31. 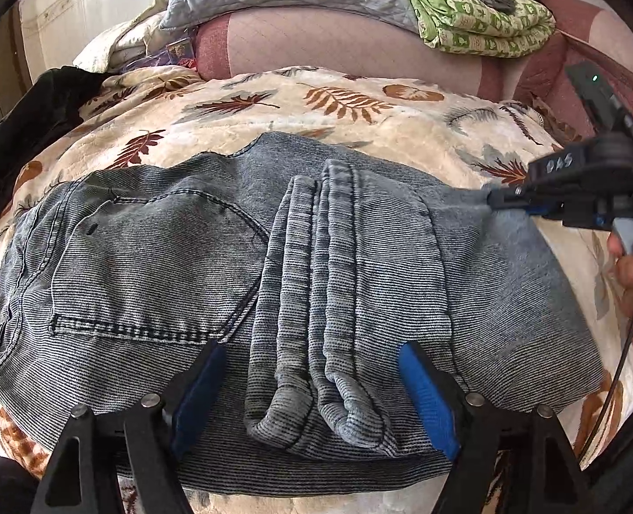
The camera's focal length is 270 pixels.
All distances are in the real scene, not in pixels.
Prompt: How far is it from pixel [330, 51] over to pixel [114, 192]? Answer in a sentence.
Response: I get 21.6 in.

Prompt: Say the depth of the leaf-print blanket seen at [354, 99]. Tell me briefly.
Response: 13.0 in from the camera.

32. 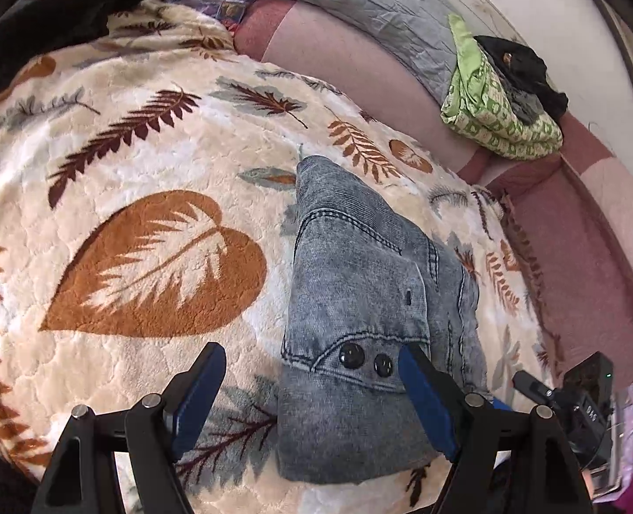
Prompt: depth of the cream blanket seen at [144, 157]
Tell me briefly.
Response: Estimated at 7.3 in.

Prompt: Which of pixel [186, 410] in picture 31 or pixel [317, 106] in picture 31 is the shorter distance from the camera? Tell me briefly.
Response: Should be pixel [186, 410] in picture 31.

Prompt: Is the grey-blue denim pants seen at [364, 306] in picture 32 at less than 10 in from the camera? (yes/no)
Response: Yes.

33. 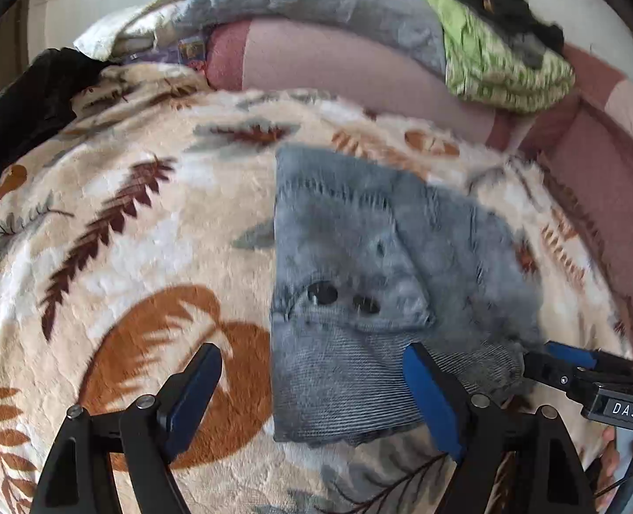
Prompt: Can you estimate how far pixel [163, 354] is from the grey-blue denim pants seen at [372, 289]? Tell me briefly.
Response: Close to 5.0 in.

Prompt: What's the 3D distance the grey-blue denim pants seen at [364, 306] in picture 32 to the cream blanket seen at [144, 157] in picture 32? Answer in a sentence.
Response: That's roughly 8.3 in.

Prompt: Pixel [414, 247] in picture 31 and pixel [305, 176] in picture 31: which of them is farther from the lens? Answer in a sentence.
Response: Pixel [305, 176] in picture 31 is the farther one.

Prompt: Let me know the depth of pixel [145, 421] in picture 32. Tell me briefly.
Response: Looks like 2.2 in.

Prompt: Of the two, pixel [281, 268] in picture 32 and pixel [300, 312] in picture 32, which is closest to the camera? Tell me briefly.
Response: Pixel [300, 312] in picture 32, I think.

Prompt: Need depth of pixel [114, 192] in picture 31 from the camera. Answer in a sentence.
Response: The camera is 6.2 in from pixel [114, 192] in picture 31.

